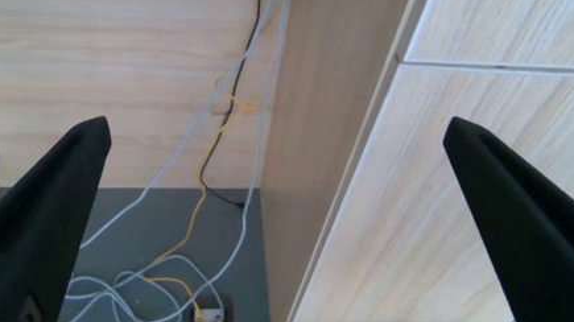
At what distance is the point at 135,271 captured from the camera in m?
1.079

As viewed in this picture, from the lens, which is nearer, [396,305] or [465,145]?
[465,145]

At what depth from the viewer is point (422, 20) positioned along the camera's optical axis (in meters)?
0.356

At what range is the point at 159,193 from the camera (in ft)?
3.980

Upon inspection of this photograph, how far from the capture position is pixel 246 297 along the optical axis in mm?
1082

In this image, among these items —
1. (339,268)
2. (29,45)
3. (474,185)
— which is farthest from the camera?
(29,45)

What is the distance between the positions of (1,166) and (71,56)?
42.7cm

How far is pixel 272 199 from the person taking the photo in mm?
1033

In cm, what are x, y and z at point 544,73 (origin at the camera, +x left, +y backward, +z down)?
(-22.3, -41.1, -7.7)

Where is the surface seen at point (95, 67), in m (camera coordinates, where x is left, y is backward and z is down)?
(0.410, -0.932, -0.198)

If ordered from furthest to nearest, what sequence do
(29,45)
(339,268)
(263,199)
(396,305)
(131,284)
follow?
(263,199), (131,284), (29,45), (396,305), (339,268)

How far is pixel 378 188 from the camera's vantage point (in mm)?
519

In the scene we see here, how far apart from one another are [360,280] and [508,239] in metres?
0.612

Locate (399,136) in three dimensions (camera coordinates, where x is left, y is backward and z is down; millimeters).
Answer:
(-111, -457, -23)

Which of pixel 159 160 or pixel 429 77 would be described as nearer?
pixel 429 77

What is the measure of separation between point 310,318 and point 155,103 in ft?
1.885

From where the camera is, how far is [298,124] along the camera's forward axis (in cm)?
76.8

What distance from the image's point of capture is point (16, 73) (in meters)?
0.920

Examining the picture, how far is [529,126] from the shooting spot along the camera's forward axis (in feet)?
1.513

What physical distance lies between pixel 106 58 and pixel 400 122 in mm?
706

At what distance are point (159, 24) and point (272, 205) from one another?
463mm

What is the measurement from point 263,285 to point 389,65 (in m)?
0.818

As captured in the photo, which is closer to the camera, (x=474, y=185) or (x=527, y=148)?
(x=474, y=185)
